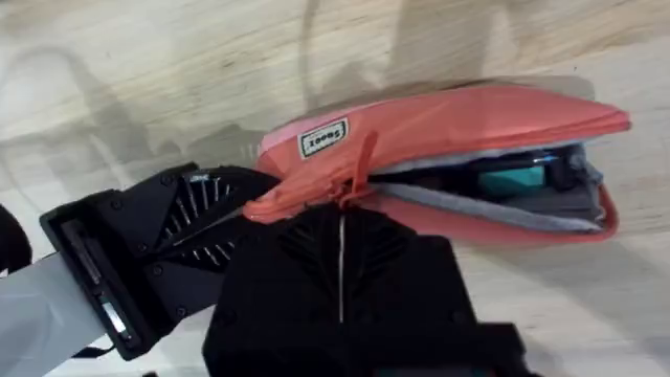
Question: So how far away from us is pixel (553, 117) in this picture? Don't use digits.
Answer: Nineteen centimetres.

Question: Estimate the distance from the camera to pixel (175, 125). Don't use digits.
Answer: Thirty-two centimetres.

Question: How far off is pixel (187, 206) from whoever took this picture? Don't use digits.
Answer: Twenty-four centimetres.

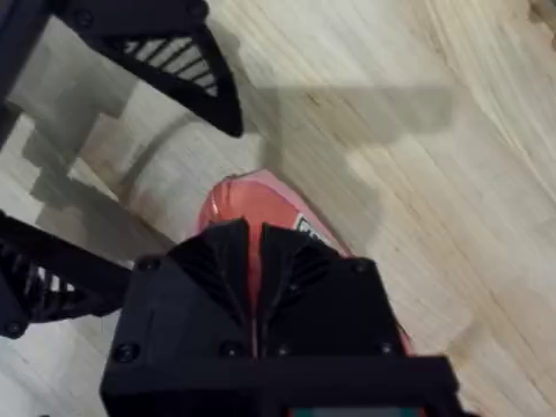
Question: So how far away from us is pixel (531, 123) in this picture? Don't use digits.
Answer: Thirty centimetres.

Question: Estimate the distance from the camera to pixel (375, 170). Don't use digits.
Answer: Thirty centimetres.

Question: How far off is pixel (373, 121) from whoever took this picture? Don't use digits.
Answer: Twenty-nine centimetres.

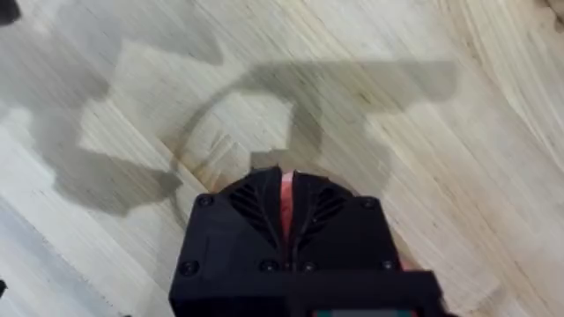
Question: So how far away from us is pixel (217, 120) in this picture? Don't use digits.
Answer: Twenty-six centimetres.

Question: Estimate the distance from the camera to pixel (374, 255). Don't use digits.
Answer: Thirteen centimetres.

Question: How far off is pixel (389, 75) from whoever took this picture? Don't use digits.
Answer: Twenty-five centimetres.

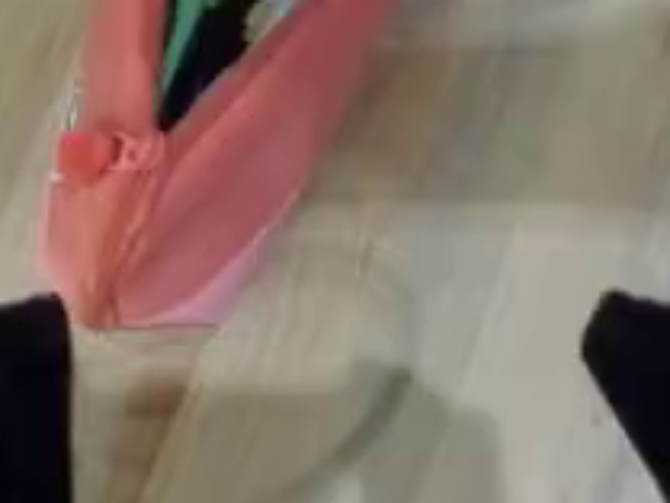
Question: So how far away from us is pixel (354, 305) in this picture? Don't use digits.
Answer: Forty-five centimetres.

Question: Estimate the distance from the camera to pixel (472, 421). Don't use digits.
Answer: Forty-five centimetres.

Question: How far off is pixel (312, 459) from whoever took this picture? Don't use digits.
Answer: Forty-four centimetres.

